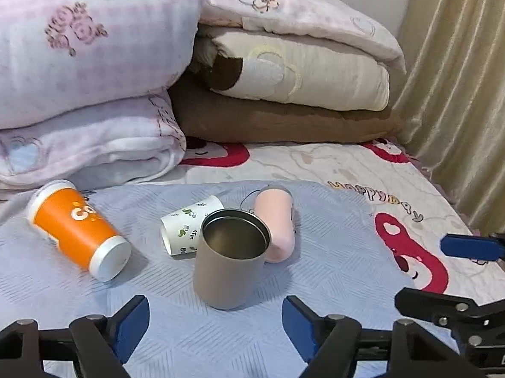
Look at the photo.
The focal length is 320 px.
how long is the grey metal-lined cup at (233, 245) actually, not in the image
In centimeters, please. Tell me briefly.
In real life, the grey metal-lined cup at (233, 245) is about 11.8 centimeters long.
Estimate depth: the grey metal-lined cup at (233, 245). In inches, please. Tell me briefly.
The distance from the camera to the grey metal-lined cup at (233, 245) is 14.0 inches.
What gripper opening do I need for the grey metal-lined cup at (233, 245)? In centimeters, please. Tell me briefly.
Side to side, the width of the grey metal-lined cup at (233, 245) is about 7.0 centimeters.
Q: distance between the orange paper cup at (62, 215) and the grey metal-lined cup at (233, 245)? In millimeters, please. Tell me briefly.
Straight-line distance, the orange paper cup at (62, 215) to the grey metal-lined cup at (233, 245): 211 millimeters.
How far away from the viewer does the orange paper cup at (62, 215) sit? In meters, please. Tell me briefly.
The range from the camera to the orange paper cup at (62, 215) is 0.361 meters.
